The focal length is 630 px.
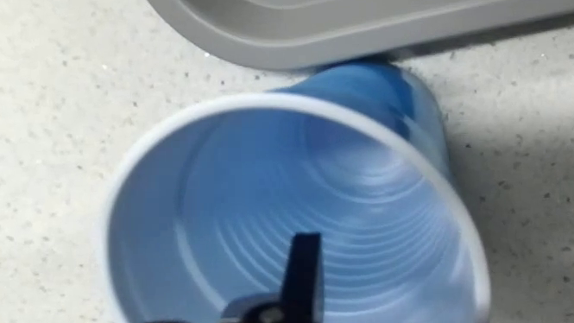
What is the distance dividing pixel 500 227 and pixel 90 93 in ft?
0.589

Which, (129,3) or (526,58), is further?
(129,3)

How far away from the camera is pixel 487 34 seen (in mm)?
225

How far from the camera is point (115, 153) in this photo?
0.932 feet

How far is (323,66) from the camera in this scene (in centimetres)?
23.4

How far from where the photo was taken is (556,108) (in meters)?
0.227

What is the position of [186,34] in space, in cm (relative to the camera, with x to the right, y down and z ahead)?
(-3.6, -4.6, 23.7)

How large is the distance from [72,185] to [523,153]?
19.7 cm

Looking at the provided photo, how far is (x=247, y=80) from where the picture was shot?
25.6 cm

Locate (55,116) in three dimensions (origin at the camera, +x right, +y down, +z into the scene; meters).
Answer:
(-0.098, -0.019, 0.285)

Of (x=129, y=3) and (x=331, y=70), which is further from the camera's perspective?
(x=129, y=3)

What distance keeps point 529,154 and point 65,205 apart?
206mm

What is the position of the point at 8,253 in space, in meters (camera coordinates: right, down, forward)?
(-0.133, 0.045, 0.320)

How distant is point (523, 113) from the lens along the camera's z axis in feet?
0.756

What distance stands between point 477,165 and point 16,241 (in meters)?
0.219

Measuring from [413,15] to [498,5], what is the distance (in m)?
0.029

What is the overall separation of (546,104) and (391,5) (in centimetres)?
6.9

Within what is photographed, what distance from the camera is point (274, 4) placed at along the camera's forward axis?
0.239m

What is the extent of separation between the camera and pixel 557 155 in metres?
0.232

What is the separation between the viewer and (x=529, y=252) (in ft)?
0.816
